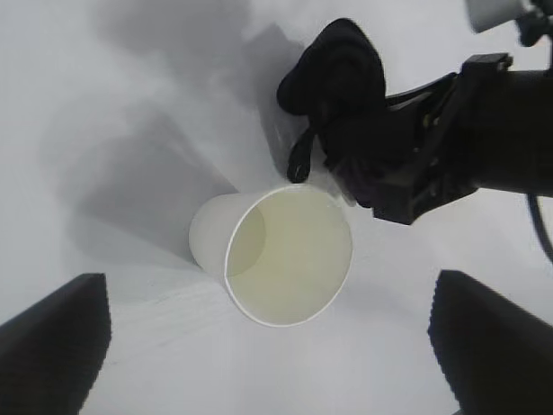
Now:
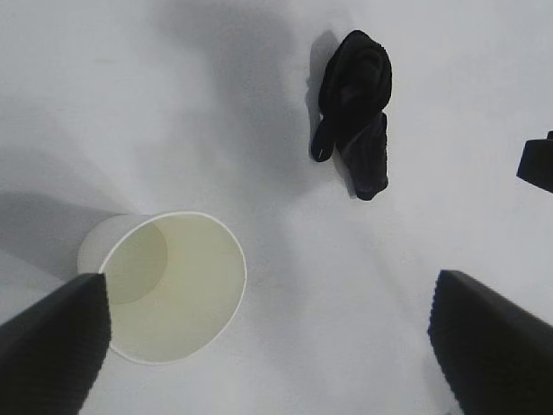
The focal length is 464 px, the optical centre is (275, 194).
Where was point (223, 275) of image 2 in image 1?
[329, 246]
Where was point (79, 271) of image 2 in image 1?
[193, 251]
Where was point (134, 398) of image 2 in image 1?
[245, 365]
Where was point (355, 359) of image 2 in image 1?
hidden
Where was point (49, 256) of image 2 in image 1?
[167, 235]
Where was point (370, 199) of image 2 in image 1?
hidden
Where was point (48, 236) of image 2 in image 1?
[164, 217]
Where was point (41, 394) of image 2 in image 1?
on the gripper
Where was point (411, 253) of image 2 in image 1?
[495, 222]
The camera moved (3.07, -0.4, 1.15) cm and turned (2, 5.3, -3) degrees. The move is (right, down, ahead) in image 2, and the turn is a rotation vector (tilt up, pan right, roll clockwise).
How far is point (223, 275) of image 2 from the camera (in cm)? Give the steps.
In image 1: (329, 246)
Lens distortion: small
With the camera's turn undone = (329, 246) rotated by (-2, -5.3, 3) degrees = (283, 264)
Disparity in x = 283 − 223 = 60 px
Pixels from centre = 283 − 275 = 8 px
Depth = (focal length × move right − pixels from centre × move ahead) ÷ disparity = (464 × 3.07 − 8 × 1.15) ÷ 60 = (1424.48 − 9.2) ÷ 60 = 1415.28 ÷ 60 = 23.6 cm
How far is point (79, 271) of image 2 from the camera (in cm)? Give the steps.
In image 1: (193, 251)
Lens distortion: small
With the camera's turn undone = (193, 251) rotated by (-2, -5.3, 3) degrees = (144, 263)
Disparity in x = 144 − 79 = 65 px
Pixels from centre = 144 − 275 = -131 px
Depth = (focal length × move right − pixels from centre × move ahead) ÷ disparity = (464 × 3.07 − (-131) × 1.15) ÷ 65 = (1424.48 − (-150.65)) ÷ 65 = 1575.13 ÷ 65 = 24.2 cm
